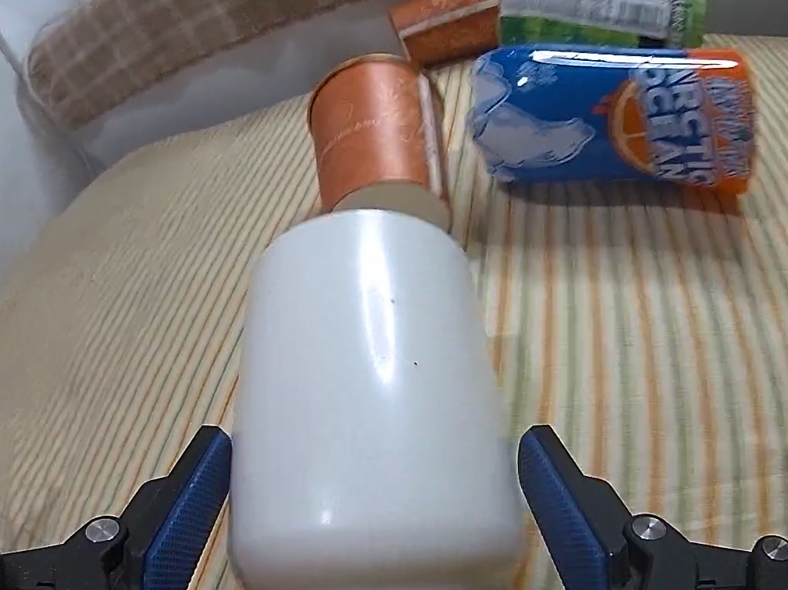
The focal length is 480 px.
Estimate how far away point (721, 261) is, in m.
0.15
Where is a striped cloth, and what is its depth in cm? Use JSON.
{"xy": [668, 363], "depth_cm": 13.9}
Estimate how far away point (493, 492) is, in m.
0.09
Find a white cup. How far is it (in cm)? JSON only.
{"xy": [374, 493], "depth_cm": 8.6}
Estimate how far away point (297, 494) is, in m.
0.09
